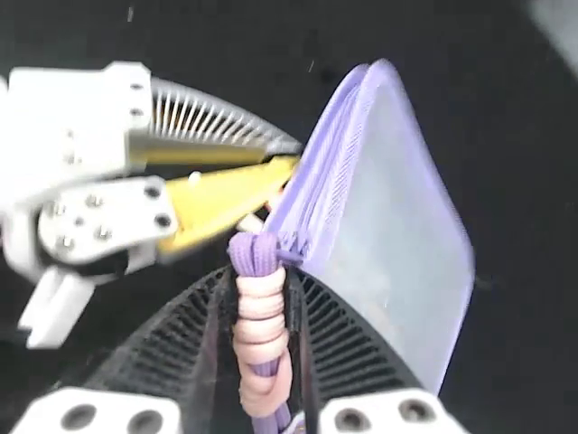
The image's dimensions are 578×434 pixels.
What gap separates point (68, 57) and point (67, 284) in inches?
9.27

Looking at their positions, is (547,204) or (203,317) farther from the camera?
(547,204)

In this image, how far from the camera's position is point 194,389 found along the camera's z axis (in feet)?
0.270

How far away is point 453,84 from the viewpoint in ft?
1.121

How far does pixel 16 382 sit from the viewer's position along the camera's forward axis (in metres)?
0.249

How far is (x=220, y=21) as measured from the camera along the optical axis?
0.310m

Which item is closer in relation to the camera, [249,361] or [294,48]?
[249,361]

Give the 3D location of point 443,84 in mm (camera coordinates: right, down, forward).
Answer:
(123, -111, 340)

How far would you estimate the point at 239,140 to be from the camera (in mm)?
161

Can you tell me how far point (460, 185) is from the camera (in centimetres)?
32.8

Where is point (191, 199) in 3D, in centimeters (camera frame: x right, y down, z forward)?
(-3.7, -0.6, 14.3)

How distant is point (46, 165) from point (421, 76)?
30.0 centimetres

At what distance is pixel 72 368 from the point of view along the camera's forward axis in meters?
0.257

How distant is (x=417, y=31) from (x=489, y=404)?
302 mm

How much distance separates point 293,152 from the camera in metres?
0.174

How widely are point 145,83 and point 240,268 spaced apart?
0.077 meters

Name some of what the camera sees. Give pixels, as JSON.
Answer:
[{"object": "pouch", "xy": [397, 227]}]
